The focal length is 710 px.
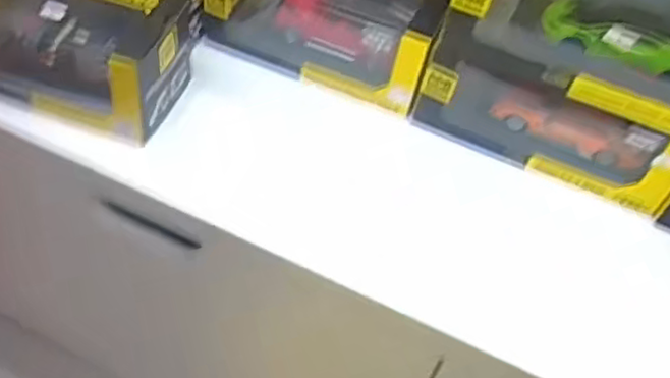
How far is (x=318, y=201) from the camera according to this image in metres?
0.807

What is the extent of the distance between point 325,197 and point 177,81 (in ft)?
0.702

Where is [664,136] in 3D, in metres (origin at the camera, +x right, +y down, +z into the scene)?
(0.282, -0.047, 0.648)

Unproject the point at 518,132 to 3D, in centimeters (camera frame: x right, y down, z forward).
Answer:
(18.0, -5.7, 72.6)

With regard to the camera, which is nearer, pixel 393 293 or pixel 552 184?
pixel 552 184

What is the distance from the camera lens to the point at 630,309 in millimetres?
769

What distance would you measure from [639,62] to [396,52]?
215 millimetres

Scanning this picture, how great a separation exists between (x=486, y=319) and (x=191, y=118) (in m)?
0.397

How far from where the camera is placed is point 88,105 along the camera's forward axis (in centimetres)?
64.9

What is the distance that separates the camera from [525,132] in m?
0.719

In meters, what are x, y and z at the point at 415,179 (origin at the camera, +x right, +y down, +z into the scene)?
(0.085, -0.011, 0.771)

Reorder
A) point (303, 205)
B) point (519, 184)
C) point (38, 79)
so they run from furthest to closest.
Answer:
1. point (303, 205)
2. point (519, 184)
3. point (38, 79)

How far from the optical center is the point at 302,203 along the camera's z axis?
0.811 meters

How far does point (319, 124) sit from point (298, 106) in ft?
0.100

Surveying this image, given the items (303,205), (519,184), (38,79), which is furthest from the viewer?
(303,205)

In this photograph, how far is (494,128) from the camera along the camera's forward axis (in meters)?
0.729

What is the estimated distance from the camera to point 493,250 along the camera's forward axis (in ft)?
2.575

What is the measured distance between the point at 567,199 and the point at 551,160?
0.140 ft

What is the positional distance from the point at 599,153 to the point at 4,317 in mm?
838

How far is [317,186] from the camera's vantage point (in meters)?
0.800

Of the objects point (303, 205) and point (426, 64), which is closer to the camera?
point (426, 64)

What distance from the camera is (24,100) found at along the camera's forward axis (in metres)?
0.666

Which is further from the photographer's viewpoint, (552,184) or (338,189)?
(338,189)
